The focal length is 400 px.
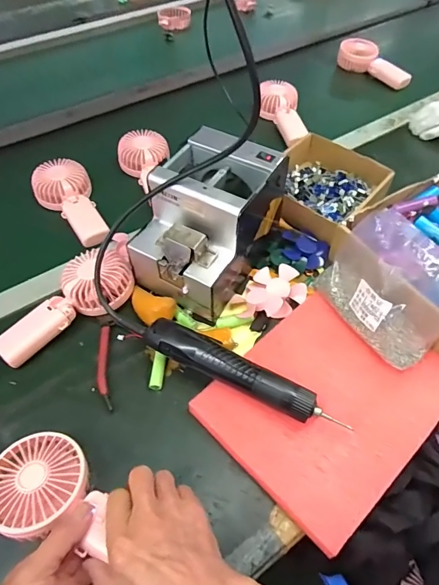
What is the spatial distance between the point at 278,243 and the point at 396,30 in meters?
0.927

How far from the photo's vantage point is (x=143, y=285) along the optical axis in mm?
538

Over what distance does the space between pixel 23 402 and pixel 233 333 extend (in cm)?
25.3

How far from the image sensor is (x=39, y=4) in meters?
1.154

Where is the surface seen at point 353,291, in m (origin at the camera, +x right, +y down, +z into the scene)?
(0.162, -0.001, 0.485)

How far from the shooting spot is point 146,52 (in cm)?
104.7

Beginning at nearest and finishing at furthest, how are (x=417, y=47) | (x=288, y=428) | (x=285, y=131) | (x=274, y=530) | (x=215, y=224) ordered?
(x=274, y=530)
(x=288, y=428)
(x=215, y=224)
(x=285, y=131)
(x=417, y=47)

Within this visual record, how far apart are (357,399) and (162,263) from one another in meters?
0.271

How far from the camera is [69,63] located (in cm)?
106.9

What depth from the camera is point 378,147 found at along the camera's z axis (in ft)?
2.393

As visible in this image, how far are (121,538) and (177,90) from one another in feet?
2.839

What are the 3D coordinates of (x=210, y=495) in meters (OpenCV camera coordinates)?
(-0.009, 0.204, 0.404)

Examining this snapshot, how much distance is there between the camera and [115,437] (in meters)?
0.435

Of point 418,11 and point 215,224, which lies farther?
point 418,11

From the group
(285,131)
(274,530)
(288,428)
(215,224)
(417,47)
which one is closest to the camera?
(274,530)

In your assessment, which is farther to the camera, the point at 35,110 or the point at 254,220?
the point at 35,110

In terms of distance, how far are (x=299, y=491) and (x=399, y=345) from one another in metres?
0.199

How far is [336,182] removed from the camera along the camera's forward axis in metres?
0.637

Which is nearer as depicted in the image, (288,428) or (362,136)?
(288,428)

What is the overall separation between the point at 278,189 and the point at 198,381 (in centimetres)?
25.5

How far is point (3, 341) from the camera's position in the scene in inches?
18.72

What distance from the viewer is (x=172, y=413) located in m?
0.446

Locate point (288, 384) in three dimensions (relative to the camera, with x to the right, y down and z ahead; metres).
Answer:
(0.072, 0.095, 0.417)
